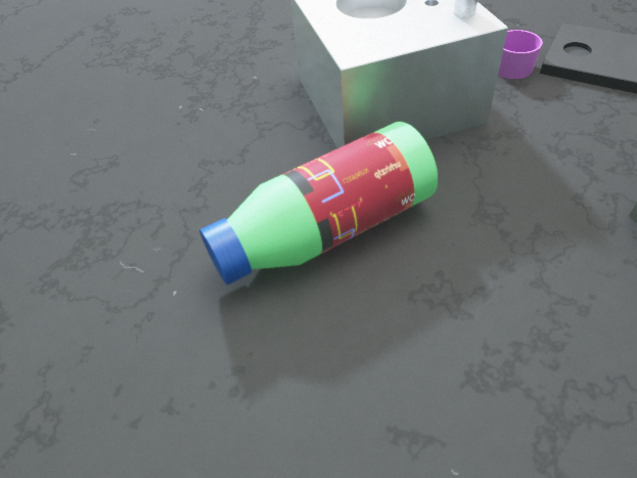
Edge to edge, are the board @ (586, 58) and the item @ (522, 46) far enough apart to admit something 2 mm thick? yes
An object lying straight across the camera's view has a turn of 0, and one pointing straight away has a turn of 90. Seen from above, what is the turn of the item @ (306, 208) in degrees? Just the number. 31
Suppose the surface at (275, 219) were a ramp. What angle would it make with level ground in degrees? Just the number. 37
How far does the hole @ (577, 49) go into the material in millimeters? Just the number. 4
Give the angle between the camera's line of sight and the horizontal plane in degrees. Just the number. 50
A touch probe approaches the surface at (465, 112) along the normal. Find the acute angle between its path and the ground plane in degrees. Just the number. 0
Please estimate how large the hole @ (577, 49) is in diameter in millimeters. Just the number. 19
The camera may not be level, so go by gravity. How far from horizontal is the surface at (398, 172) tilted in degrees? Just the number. 47
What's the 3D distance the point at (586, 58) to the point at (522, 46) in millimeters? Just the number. 42
